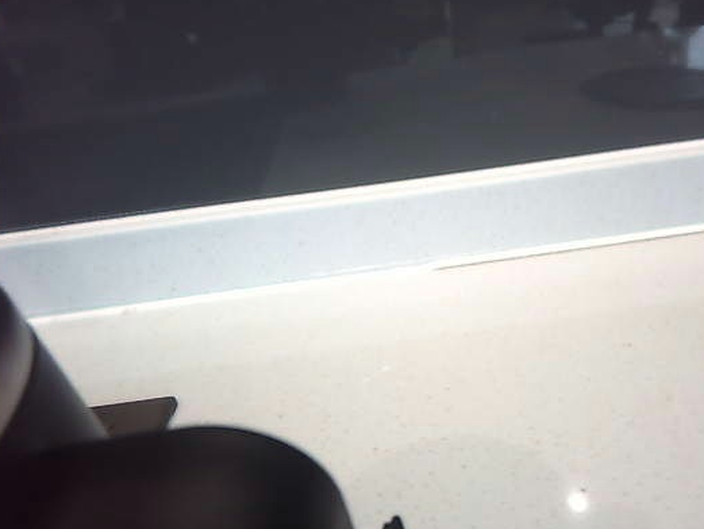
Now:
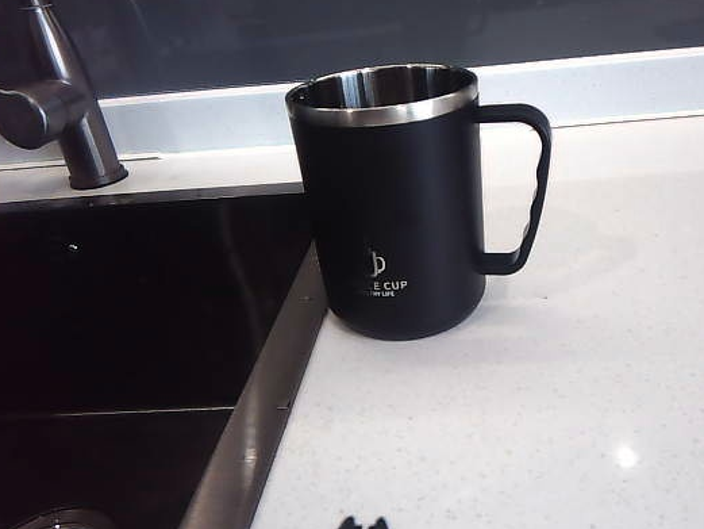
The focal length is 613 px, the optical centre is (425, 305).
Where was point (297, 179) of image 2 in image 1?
hidden
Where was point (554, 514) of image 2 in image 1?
out of view
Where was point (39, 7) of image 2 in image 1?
out of view
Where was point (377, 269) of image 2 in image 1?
out of view
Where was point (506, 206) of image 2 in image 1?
[389, 476]
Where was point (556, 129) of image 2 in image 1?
[469, 266]
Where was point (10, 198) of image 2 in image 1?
out of view
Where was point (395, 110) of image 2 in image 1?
out of view
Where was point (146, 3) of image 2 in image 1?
out of view
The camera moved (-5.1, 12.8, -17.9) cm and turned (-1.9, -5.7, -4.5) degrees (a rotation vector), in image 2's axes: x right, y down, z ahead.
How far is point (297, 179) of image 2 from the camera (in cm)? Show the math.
Match in image 1: hidden, so can't triangulate
Depth: about 50.8 cm
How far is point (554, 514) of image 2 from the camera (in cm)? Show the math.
Match in image 1: out of view, so can't triangulate
Depth: about 20.4 cm
